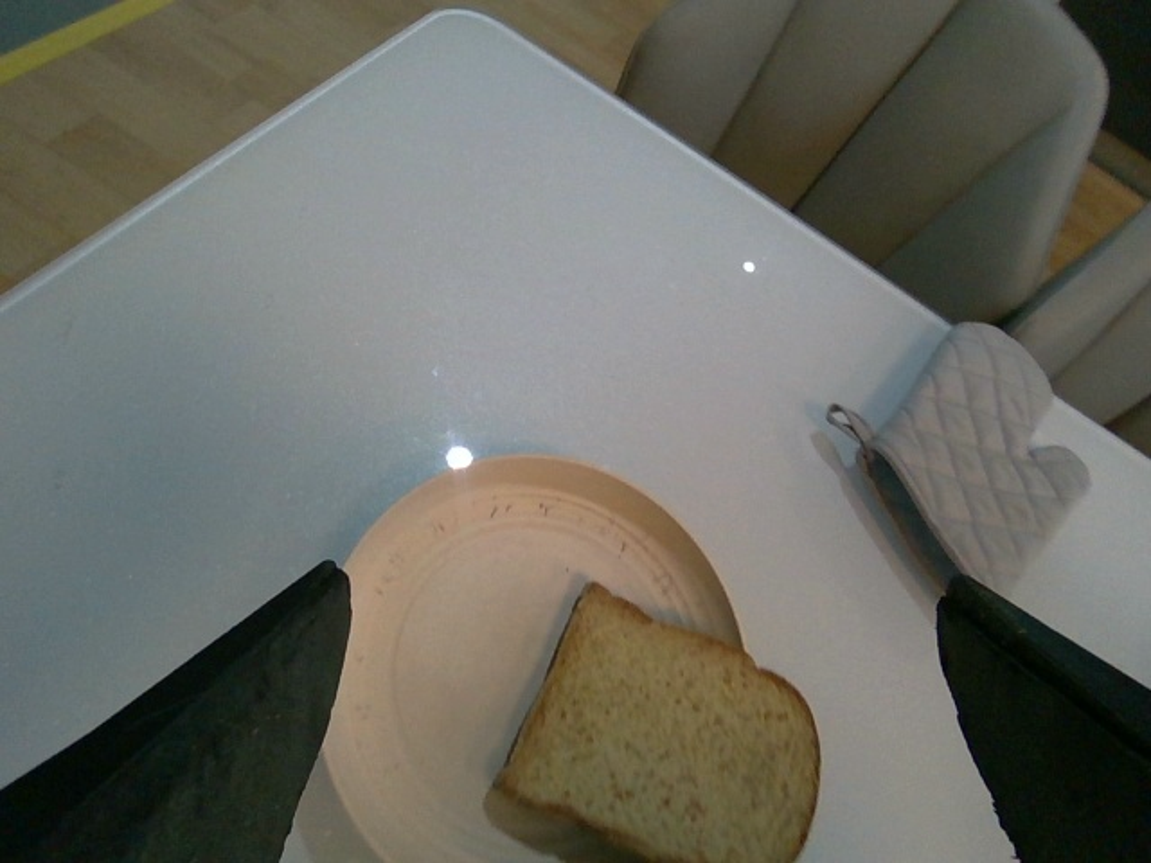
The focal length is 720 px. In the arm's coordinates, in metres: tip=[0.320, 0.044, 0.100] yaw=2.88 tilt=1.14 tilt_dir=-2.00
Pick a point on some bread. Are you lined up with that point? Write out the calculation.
Bread: at (664, 739)
Spot straight below the gripper: (370, 801)
Error right in the image ≈ 0.127 m
Error up in the image ≈ 0.031 m
Image right, in the arm's axes = (cos(yaw), sin(yaw)) = (cos(2.88), sin(2.88)) = (-0.966, 0.259)
Image up, in the arm's axes = (-sin(yaw), cos(yaw)) = (-0.259, -0.966)
Move = error right · image right + error up · image up = 0.127 · (-0.966, 0.259) + 0.031 · (-0.259, -0.966) = (-0.131, 0.003) m
Goal = tip + move = (0.320, 0.044) + (-0.131, 0.003) = (0.189, 0.047) m
Distance to move = √((-0.131)² + 0.003²) = 0.131 m
Lined up (within 0.02 m)? 0.131 ≥ 0.02, so no
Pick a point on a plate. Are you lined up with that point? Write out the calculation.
Plate: at (459, 592)
Spot straight below the gripper: (370, 801)
Error right in the image ≈ 0.031 m
Error up in the image ≈ 0.101 m
Image right, in the arm's axes = (cos(yaw), sin(yaw)) = (cos(2.88), sin(2.88)) = (-0.966, 0.259)
Image up, in the arm's axes = (-sin(yaw), cos(yaw)) = (-0.259, -0.966)
Move = error right · image right + error up · image up = 0.031 · (-0.966, 0.259) + 0.101 · (-0.259, -0.966) = (-0.056, -0.090) m
Goal = tip + move = (0.320, 0.044) + (-0.056, -0.090) = (0.264, -0.046) m
Distance to move = √((-0.056)² + (-0.090)²) = 0.106 m
Lined up (within 0.02 m)? 0.106 ≥ 0.02, so no
